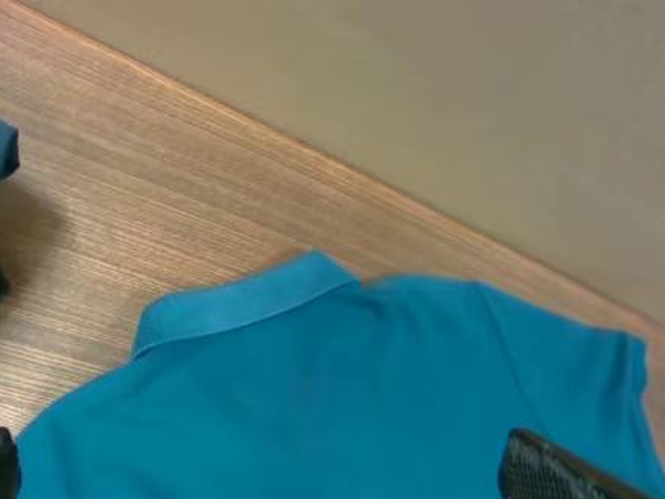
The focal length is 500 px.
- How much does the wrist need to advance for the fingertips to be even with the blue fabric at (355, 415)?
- 21.1 cm.
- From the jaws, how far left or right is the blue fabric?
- Right: 6.7 cm.
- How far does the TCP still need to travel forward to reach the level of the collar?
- 24.3 cm.
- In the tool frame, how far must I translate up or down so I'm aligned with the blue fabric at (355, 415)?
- Down: 17.8 cm.
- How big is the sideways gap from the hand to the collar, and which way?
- Left: 2.3 cm.
